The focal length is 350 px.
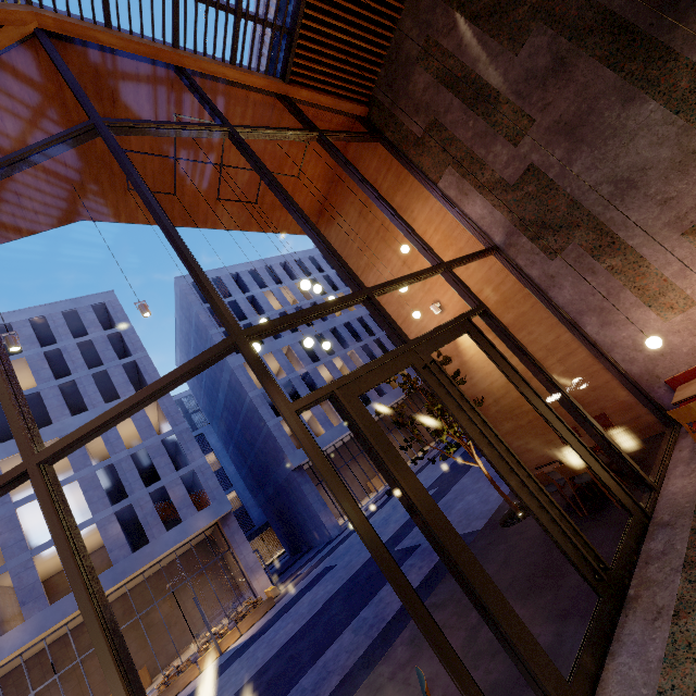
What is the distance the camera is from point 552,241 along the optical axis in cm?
661

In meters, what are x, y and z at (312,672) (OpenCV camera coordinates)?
(-0.85, 7.81, 8.37)

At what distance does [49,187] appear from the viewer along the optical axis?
756cm

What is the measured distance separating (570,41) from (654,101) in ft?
5.33

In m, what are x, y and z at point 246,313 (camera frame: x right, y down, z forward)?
(-9.89, -3.33, 33.84)

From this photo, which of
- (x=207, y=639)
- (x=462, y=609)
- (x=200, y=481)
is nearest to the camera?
(x=462, y=609)

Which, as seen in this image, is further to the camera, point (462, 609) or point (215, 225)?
point (215, 225)

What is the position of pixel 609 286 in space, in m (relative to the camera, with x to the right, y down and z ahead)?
(4.66, -1.10, 6.20)

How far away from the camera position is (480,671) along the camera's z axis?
4.21 meters

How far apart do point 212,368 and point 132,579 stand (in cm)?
1755

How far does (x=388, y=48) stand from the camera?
767cm

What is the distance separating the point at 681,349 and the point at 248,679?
1465 cm

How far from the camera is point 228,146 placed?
840cm

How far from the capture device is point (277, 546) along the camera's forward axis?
52.2 metres

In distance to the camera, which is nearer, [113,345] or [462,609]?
[462,609]

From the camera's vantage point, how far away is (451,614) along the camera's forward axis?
5.71 meters

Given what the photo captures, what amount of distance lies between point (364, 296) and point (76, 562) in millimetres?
4145

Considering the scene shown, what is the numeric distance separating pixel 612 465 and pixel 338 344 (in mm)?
30267

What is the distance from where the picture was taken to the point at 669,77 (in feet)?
16.0

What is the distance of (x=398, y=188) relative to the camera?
28.5 ft

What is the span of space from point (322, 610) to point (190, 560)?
21208mm

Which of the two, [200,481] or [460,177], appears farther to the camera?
[200,481]

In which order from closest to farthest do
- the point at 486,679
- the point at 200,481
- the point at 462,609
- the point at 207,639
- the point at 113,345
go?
1. the point at 486,679
2. the point at 462,609
3. the point at 207,639
4. the point at 200,481
5. the point at 113,345
